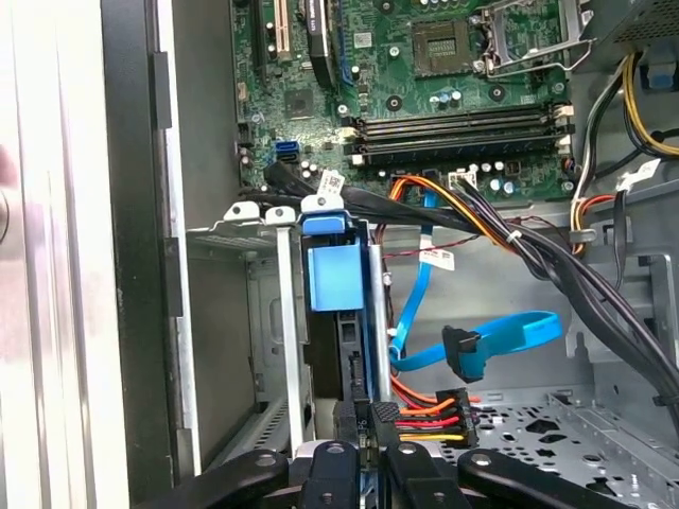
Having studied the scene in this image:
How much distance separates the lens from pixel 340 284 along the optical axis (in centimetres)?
17.2

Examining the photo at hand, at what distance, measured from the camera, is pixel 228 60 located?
31.7cm

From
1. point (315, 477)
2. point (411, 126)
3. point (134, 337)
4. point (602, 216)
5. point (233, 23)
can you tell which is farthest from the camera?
point (233, 23)

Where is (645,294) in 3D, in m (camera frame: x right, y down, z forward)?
(0.217, 0.025, 0.293)

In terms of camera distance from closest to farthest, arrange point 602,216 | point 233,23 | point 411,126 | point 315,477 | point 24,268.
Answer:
point 315,477 → point 602,216 → point 411,126 → point 233,23 → point 24,268

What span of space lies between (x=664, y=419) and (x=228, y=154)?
0.31m

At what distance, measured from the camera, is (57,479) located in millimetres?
349

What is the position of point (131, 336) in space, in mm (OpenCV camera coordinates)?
(-80, 30, 162)

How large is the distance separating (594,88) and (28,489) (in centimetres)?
55.4

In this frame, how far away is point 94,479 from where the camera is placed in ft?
1.14

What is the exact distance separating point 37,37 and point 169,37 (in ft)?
0.95

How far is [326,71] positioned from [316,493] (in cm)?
24.8

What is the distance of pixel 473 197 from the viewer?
10.36 inches

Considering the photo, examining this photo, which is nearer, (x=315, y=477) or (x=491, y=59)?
(x=315, y=477)

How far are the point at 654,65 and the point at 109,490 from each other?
54.0 centimetres

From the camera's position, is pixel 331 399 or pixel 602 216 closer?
pixel 331 399

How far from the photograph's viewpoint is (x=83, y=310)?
13.86 inches

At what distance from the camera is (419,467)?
0.334ft

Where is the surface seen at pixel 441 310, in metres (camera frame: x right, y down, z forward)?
(0.081, 0.039, 0.325)

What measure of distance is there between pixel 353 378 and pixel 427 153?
0.17 m

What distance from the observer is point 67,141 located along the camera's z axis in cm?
35.7

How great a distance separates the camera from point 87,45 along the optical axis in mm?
358

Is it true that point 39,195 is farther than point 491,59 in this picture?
Yes
